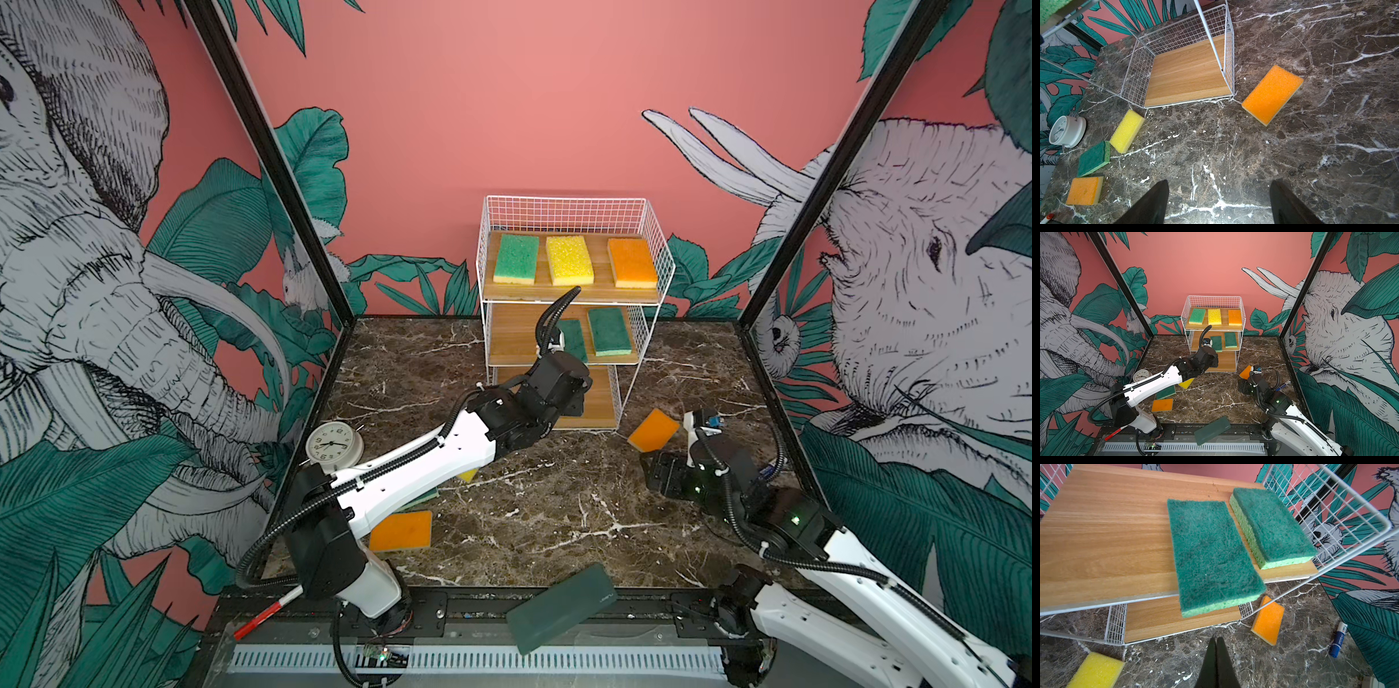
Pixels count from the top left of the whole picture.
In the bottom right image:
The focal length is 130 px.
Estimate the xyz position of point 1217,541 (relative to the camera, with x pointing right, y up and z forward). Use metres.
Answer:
(0.002, 0.028, 0.122)

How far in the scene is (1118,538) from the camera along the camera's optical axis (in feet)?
0.411

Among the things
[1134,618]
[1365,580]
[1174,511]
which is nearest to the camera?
[1174,511]

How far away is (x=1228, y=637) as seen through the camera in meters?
0.343

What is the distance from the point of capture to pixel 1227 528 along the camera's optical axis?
133 millimetres

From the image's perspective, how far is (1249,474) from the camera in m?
0.444

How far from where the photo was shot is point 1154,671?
275 millimetres

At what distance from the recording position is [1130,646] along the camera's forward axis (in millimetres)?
287

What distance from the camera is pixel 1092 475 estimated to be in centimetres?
16.2

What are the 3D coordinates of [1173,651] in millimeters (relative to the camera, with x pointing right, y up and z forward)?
(-99, -177, 300)

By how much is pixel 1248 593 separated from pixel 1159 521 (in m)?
0.124

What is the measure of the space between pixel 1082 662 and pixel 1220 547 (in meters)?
0.366

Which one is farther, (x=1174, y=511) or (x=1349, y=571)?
(x=1349, y=571)

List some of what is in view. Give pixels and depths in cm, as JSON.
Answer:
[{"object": "overhanging sponge", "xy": [1213, 555], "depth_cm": 11.2}]

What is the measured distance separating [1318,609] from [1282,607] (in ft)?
0.550

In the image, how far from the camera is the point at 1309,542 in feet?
0.487

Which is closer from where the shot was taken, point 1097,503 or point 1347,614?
point 1097,503

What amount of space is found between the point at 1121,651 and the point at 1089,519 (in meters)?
0.274
